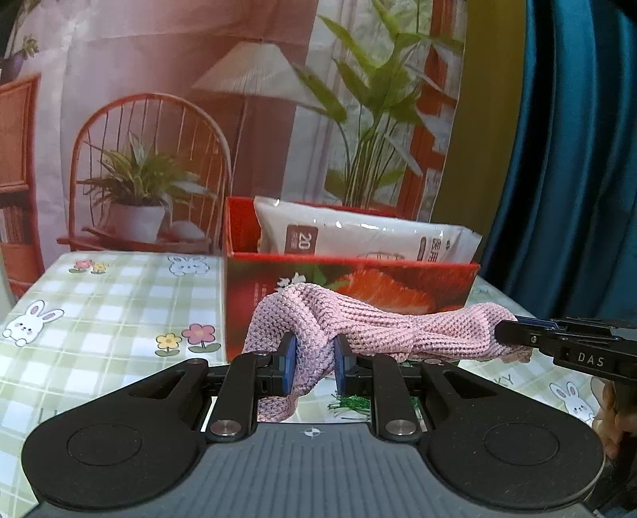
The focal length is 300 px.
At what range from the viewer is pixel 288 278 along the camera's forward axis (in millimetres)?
271

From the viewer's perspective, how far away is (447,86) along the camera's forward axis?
577 mm

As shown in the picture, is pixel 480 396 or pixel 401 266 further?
pixel 401 266

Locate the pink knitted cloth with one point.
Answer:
(358, 323)

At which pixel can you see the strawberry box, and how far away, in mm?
(398, 279), 305 mm

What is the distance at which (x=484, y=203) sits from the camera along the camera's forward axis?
0.758m

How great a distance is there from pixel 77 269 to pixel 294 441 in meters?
0.531

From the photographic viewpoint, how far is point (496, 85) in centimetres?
60.6

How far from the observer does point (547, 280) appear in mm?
513

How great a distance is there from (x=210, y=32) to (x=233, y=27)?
0.163ft

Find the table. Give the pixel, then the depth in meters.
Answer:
(120, 311), 0.332 meters

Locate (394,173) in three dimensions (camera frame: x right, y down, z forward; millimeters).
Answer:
(194, -221, 660)

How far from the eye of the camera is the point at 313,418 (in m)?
0.251

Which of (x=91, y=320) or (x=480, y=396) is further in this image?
(x=91, y=320)

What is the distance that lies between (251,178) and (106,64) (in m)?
0.459

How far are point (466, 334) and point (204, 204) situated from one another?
0.580 m

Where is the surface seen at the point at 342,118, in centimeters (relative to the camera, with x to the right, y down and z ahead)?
(6.5, -32.2, 58.8)

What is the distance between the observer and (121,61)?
0.427 meters

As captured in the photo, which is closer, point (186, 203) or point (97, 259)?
point (97, 259)

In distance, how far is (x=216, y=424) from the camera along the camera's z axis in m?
0.060
